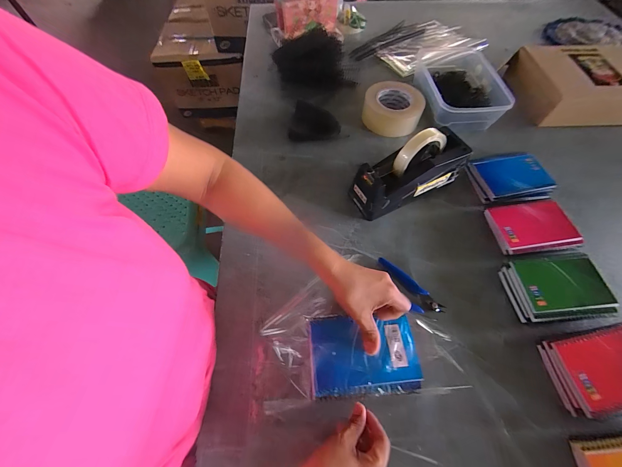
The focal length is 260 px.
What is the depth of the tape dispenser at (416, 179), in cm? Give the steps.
Opposite edges: (352, 200), (466, 143)
Real size ≈ 22.7 cm
Size in pixels = sqrt((466 - 352)^2 + (200 - 143)^2) = 127 px
Distance from the camera = focal length * real size / size in pixels = 260 * 22.7 / 127 = 46.5 cm
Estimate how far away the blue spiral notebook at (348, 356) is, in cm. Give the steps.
Opposite edges: (310, 358), (419, 359)
Real size ≈ 13.7 cm
Size in pixels = sqrt((419 - 310)^2 + (359 - 358)^2) = 109 px
Distance from the camera = focal length * real size / size in pixels = 260 * 13.7 / 109 = 32.7 cm
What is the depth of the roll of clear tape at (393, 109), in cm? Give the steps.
Opposite edges: (362, 108), (425, 108)
Real size ≈ 14.4 cm
Size in pixels = 425 - 362 = 63 px
Distance from the camera = focal length * real size / size in pixels = 260 * 14.4 / 63 = 59.4 cm
